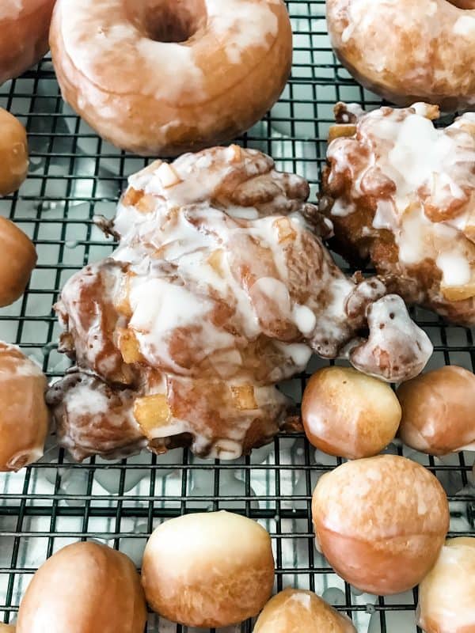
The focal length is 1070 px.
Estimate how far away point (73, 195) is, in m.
0.443
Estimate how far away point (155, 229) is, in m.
0.380
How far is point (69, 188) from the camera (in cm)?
43.8
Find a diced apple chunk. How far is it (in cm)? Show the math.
Position in the image: (152, 413)
Opposite edges: (146, 436), (157, 393)
Apparent size = √((157 - 146)² + (436 - 393)²) = 44 px
Real size ≈ 1.5 cm
Distance from the camera = focal length · real size / apparent size = 1070 · 1.5 / 44 = 36.5 cm
